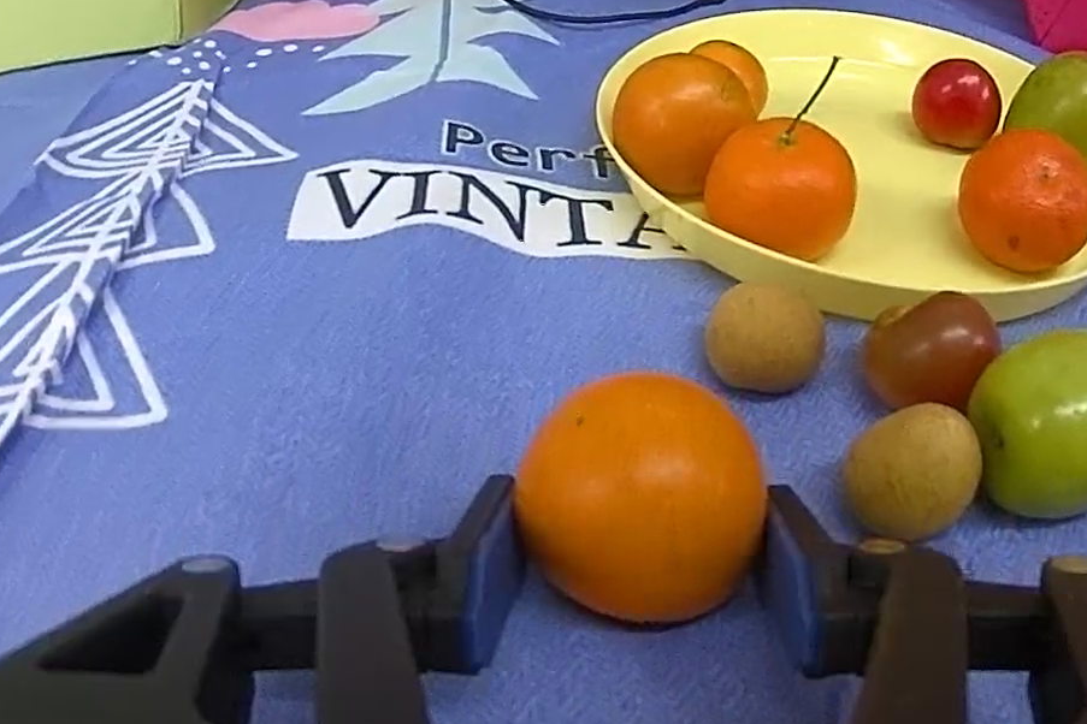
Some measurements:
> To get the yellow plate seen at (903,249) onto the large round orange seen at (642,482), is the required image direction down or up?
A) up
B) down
B) down
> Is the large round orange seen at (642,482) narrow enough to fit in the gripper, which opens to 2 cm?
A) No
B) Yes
A) No
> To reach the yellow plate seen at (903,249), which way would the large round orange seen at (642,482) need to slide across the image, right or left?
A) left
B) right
B) right
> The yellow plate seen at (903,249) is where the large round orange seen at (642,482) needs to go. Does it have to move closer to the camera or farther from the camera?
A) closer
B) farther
B) farther
